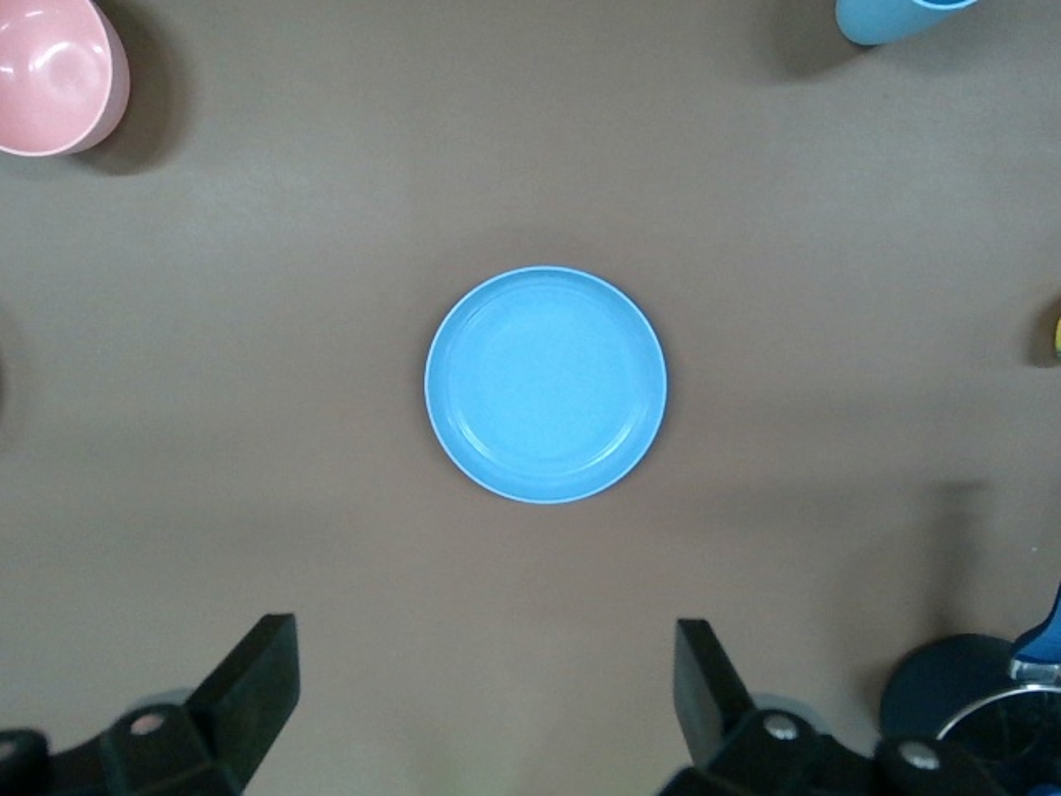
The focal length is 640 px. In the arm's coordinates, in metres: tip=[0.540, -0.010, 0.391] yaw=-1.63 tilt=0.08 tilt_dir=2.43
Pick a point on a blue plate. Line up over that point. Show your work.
Blue plate: at (546, 387)
Going straight down, the gripper lands at: (538, 391)
Offset right in the image ≈ 0.007 m
Offset up in the image ≈ 0.003 m
Image right, in the arm's axes = (cos(yaw), sin(yaw)) = (cos(-1.63), sin(-1.63)) = (-0.059, -0.998)
Image up, in the arm's axes = (-sin(yaw), cos(yaw)) = (0.998, -0.059)
Move = offset right × image right + offset up × image up = 0.007 × (-0.059, -0.998) + 0.003 × (0.998, -0.059) = (0.003, -0.007) m
New position = tip + move = (0.540, -0.010) + (0.003, -0.007) = (0.543, -0.017) m
Length of the move = √(0.003² + (-0.007)²) = 0.008 m
Lined up before the move (within 0.02 m)? 0.008 < 0.02, so yes
